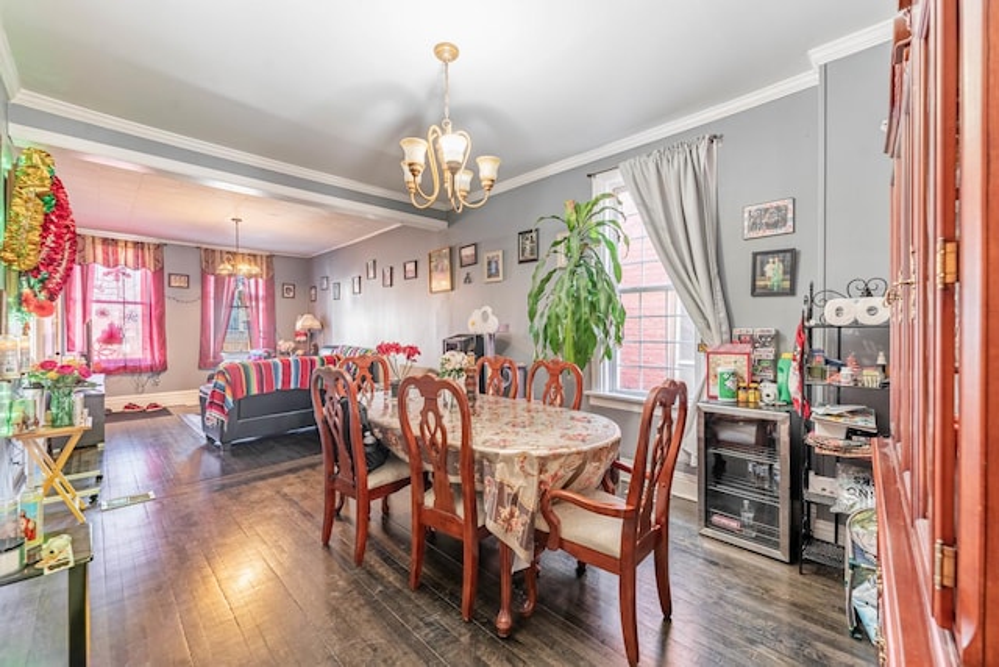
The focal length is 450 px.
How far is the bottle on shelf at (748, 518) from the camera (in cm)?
250.9
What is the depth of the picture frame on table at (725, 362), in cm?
266.8
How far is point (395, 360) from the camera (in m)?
3.03
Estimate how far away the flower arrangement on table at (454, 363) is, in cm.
264.6
